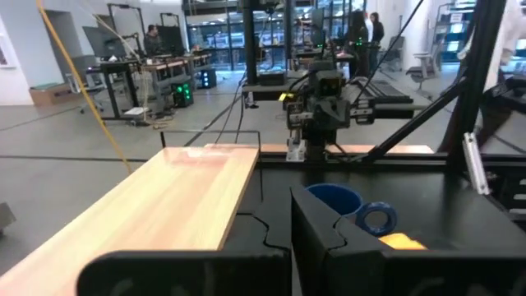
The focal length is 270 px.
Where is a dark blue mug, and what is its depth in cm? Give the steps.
Location: (337, 196)
Edges: (311, 185), (394, 226)
Span in pixels = sqrt((394 - 311)^2 + (226 - 185)^2) = 93 px
Actual span ≈ 15.3 cm
Distance from the camera = focal length * actual span / span in pixels = 270 * 15.3 / 93 = 44.4 cm
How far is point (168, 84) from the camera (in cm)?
504.7
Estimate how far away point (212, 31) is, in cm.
543.2
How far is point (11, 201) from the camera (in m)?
2.368
